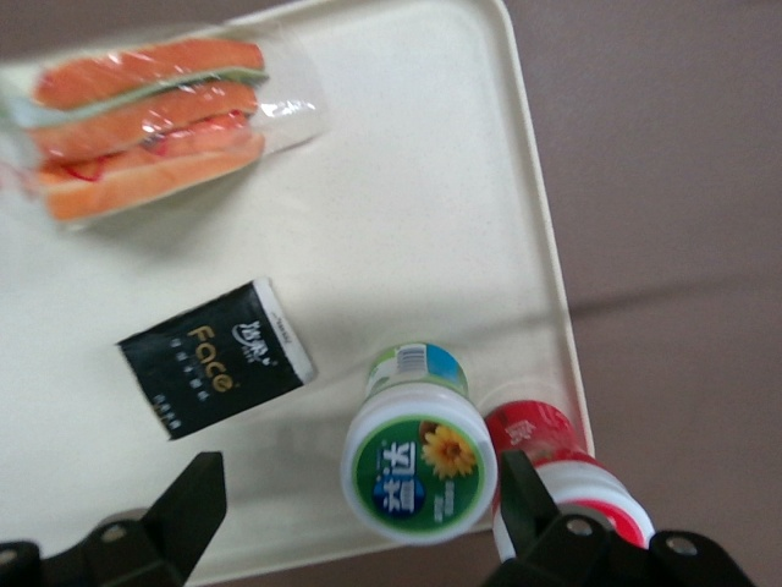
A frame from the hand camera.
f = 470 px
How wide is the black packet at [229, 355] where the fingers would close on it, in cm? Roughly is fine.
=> 5
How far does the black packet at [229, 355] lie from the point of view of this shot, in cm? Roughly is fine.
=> 22
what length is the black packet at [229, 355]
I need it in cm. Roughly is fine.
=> 7
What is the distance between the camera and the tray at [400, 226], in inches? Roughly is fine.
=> 9
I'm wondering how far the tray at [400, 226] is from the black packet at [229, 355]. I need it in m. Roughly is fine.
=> 0.10
